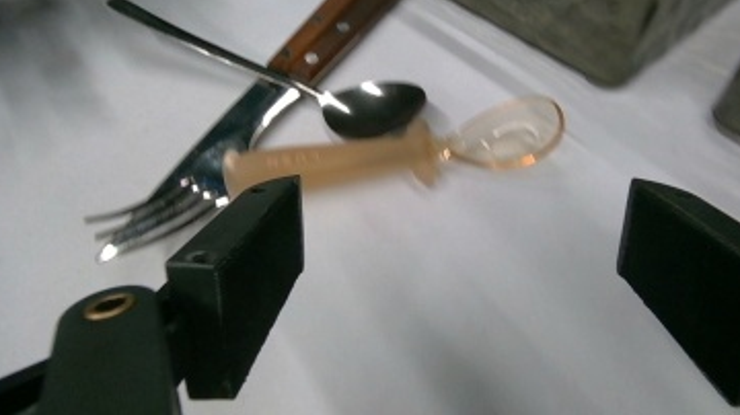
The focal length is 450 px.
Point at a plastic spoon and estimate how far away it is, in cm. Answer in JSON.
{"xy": [508, 136], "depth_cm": 18.3}
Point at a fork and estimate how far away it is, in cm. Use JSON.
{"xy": [188, 194], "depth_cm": 17.6}
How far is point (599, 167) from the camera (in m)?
0.170
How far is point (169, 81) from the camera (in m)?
0.229
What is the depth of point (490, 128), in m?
0.186
